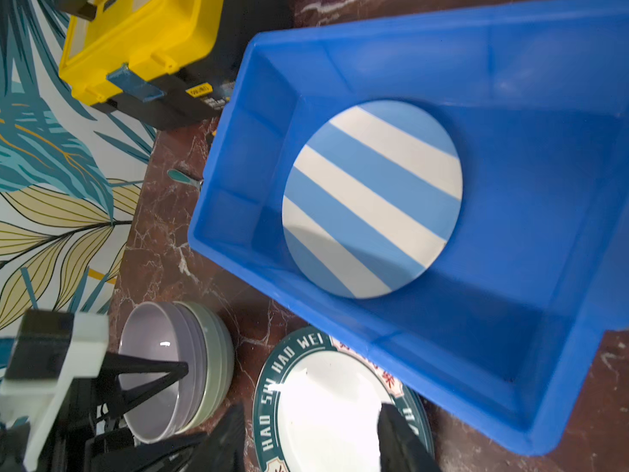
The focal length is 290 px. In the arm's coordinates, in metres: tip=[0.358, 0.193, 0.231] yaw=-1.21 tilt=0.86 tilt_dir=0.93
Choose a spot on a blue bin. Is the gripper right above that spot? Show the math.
Blue bin: at (565, 90)
Going straight down, the gripper lands at: (401, 367)
Offset right in the image ≈ 0.126 m
Offset up in the image ≈ 0.191 m
Image right, in the arm's axes = (cos(yaw), sin(yaw)) = (cos(-1.21), sin(-1.21)) = (0.353, -0.936)
Image up, in the arm's axes = (-sin(yaw), cos(yaw)) = (0.936, 0.353)
Move = offset right × image right + offset up × image up = 0.126 × (0.353, -0.936) + 0.191 × (0.936, 0.353) = (0.223, -0.051) m
Goal = tip + move = (0.358, 0.193) + (0.223, -0.051) = (0.581, 0.142) m
Distance to move = √(0.223² + (-0.051)²) = 0.229 m
Lined up (within 0.02 m)? 0.229 ≥ 0.02, so no
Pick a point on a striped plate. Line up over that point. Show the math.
Striped plate: at (371, 206)
Going straight down, the gripper lands at: (401, 367)
Offset right in the image ≈ -0.040 m
Offset up in the image ≈ 0.142 m
Image right, in the arm's axes = (cos(yaw), sin(yaw)) = (cos(-1.21), sin(-1.21)) = (0.353, -0.936)
Image up, in the arm's axes = (-sin(yaw), cos(yaw)) = (0.936, 0.353)
Move = offset right × image right + offset up × image up = -0.040 × (0.353, -0.936) + 0.142 × (0.936, 0.353) = (0.119, 0.088) m
Goal = tip + move = (0.358, 0.193) + (0.119, 0.088) = (0.477, 0.281) m
Distance to move = √(0.119² + 0.088²) = 0.148 m
Lined up already (within 0.02 m)? 0.148 ≥ 0.02, so no
